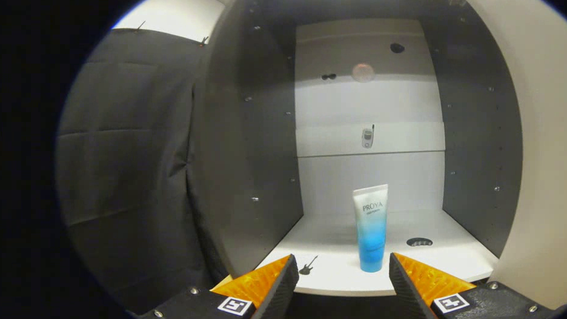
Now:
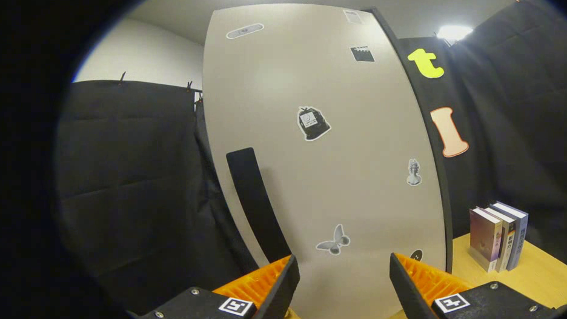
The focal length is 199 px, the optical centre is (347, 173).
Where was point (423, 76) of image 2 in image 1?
hidden
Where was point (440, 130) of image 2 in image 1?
hidden
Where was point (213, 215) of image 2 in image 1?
[186, 185]
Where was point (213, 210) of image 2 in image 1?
[188, 177]
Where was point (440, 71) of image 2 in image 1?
hidden
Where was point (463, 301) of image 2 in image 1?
on the gripper
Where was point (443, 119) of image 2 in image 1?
hidden
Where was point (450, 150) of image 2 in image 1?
hidden
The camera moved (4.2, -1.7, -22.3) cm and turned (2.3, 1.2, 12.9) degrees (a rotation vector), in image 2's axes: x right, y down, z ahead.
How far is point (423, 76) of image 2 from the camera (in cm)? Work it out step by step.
Match in image 1: hidden, so can't triangulate
Depth ≈ 87.8 cm
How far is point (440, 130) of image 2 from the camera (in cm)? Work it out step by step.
Match in image 1: hidden, so can't triangulate
Depth ≈ 86.9 cm
